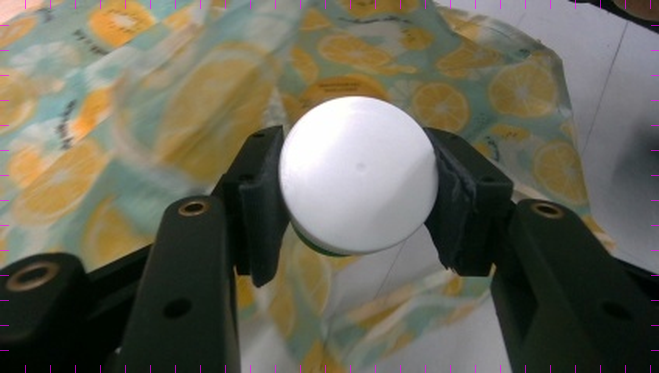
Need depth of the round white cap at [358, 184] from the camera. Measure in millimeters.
about 86 mm
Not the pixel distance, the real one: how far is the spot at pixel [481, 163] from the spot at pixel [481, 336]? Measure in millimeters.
about 165 mm
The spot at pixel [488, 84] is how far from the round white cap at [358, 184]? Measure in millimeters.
about 240 mm
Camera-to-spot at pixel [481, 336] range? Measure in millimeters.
about 206 mm
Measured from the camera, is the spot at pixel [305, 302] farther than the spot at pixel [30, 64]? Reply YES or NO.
NO
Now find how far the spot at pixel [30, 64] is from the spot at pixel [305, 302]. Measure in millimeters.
about 252 mm
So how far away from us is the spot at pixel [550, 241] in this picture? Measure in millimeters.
about 66 mm
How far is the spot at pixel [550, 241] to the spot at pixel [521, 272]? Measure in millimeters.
about 10 mm
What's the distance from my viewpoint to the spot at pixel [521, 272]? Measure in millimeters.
about 72 mm
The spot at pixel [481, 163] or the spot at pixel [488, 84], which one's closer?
the spot at pixel [481, 163]
